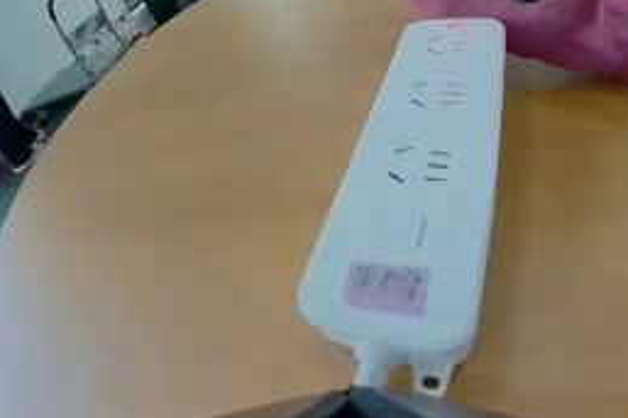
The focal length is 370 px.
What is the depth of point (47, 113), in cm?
253.0
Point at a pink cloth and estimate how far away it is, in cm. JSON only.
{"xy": [612, 6], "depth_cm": 14.4}
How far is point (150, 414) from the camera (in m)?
0.131
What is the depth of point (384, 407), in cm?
9.5
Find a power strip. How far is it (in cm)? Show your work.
Position in the image: (389, 309)
Edge pixels: (339, 191), (492, 211)
Apparent size = sqrt((492 - 339)^2 + (211 - 191)^2) = 154 px
Physical size ≈ 5.3 cm
Distance = focal length * physical size / apparent size = 370 * 5.3 / 154 = 12.7 cm
